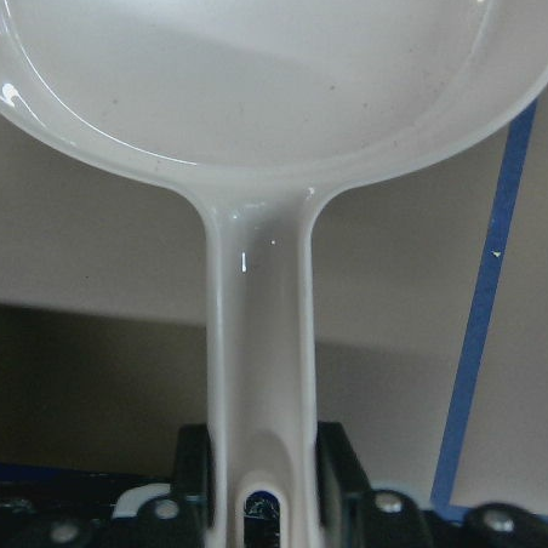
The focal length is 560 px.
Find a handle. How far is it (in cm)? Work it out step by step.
Position in the image: (260, 272)
Edge pixels: (257, 195), (262, 489)
Span in the image = sqrt((262 - 257)^2 + (489 - 195)^2) = 294 px
Actual span ≈ 8.1 cm
Distance from the camera = focal length * actual span / span in the image = 560 * 8.1 / 294 = 15.4 cm
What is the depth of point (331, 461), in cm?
13.6
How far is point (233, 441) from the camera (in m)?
0.151
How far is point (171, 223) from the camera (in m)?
0.245
